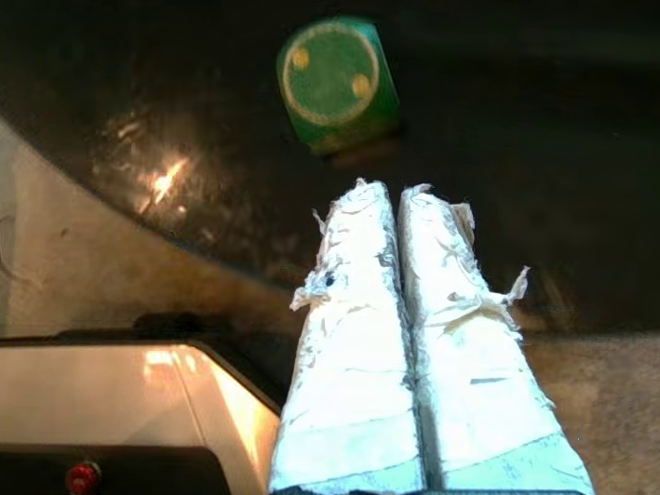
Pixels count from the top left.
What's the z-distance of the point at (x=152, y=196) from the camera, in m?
About 0.348m from the camera.
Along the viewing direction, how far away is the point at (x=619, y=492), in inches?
Maybe 28.0in.
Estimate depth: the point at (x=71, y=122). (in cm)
Approximately 35.9cm.
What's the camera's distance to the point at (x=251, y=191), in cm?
It's 33.8cm away.
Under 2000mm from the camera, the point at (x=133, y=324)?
yep
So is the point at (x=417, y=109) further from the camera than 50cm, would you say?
nope
